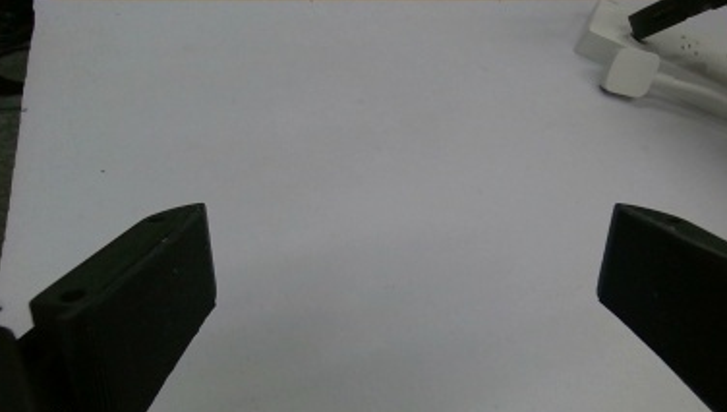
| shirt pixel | No shirt in view. |
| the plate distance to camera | Not visible. |
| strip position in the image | (714,60) |
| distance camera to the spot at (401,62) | 0.34 m. |
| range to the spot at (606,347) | 0.22 m. |
